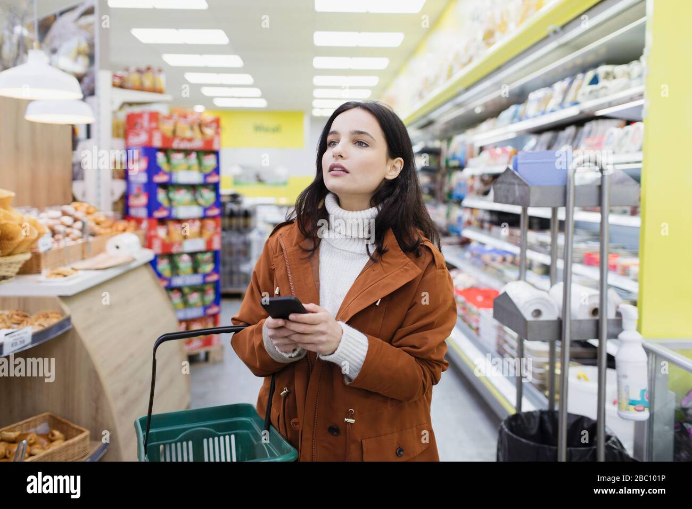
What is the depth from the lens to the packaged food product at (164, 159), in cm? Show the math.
Opposite edges: (160, 150), (165, 171)
Physical span across the view ≈ 18.1 cm
Apparent span = √((165 − 160)² + (171 − 150)²) = 22 px
Focal length ≈ 550 px
Depth = focal length × physical span ÷ apparent span = 550 × 18.1 ÷ 22 = 452.5 cm
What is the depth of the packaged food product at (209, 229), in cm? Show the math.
Opposite edges: (209, 218), (209, 239)
Physical span across the view ≈ 18.7 cm
Apparent span = 239 − 218 = 21 px
Depth = focal length × physical span ÷ apparent span = 550 × 18.7 ÷ 21 = 489.8 cm
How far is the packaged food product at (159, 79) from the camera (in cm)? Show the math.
Opposite edges: (160, 68), (160, 93)
Physical span across the view ≈ 23.7 cm
Apparent span = 93 − 68 = 25 px
Depth = focal length × physical span ÷ apparent span = 550 × 23.7 ÷ 25 = 521.4 cm
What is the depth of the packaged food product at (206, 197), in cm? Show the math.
Opposite edges: (194, 196), (218, 196)
Physical span across the view ≈ 21.4 cm
Apparent span = 218 − 194 = 24 px
Depth = focal length × physical span ÷ apparent span = 550 × 21.4 ÷ 24 = 490.4 cm
